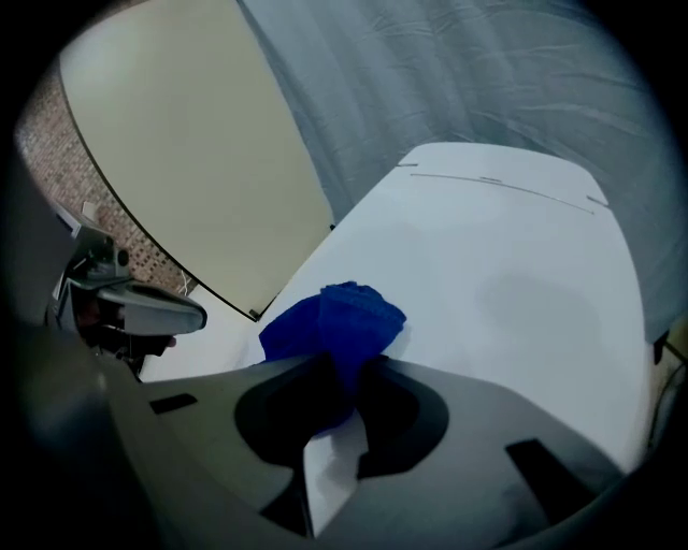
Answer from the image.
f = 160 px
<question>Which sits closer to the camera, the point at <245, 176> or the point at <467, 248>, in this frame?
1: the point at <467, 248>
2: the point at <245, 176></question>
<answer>1</answer>
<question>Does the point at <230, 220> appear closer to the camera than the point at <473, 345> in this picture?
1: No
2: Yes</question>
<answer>1</answer>
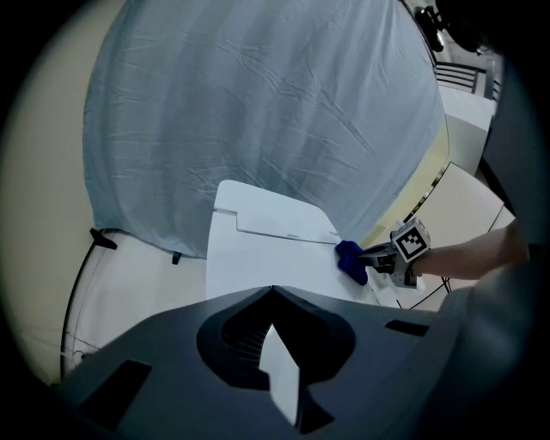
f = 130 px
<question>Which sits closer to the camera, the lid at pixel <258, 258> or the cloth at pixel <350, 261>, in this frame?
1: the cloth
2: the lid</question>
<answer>2</answer>
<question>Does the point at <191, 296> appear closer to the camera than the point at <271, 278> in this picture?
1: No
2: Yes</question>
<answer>1</answer>
